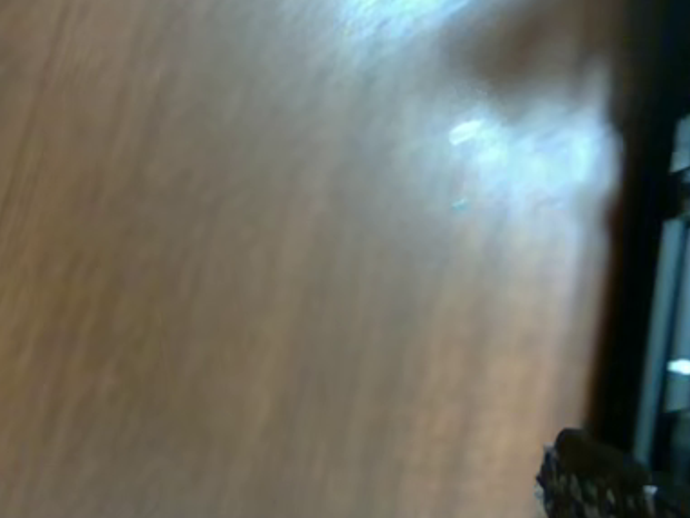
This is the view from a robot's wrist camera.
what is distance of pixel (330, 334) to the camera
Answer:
22.5 cm.
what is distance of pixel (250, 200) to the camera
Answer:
21.4 cm.
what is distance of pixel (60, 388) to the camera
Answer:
18.6 cm.
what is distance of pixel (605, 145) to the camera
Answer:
28.1 cm.
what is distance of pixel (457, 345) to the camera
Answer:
24.7 cm.
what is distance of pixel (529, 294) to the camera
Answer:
26.2 cm.
